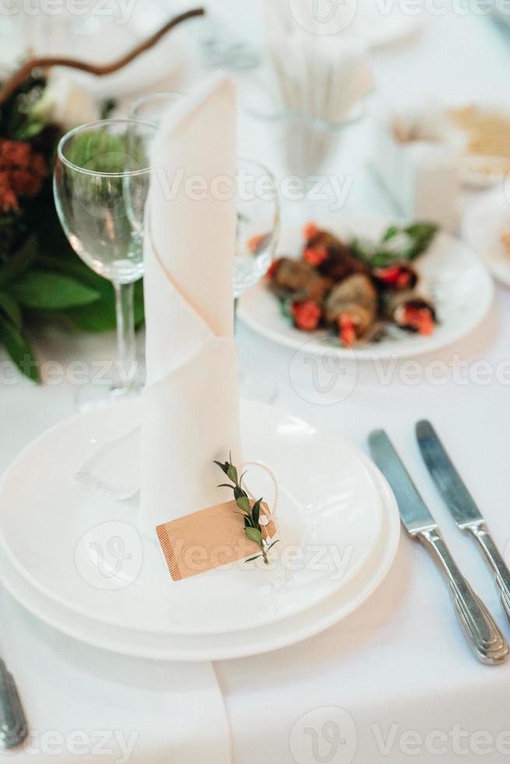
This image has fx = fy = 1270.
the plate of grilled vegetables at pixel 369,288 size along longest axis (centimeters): 21.4
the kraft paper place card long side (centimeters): 6.8
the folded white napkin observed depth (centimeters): 71.8
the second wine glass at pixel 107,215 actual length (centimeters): 18.9
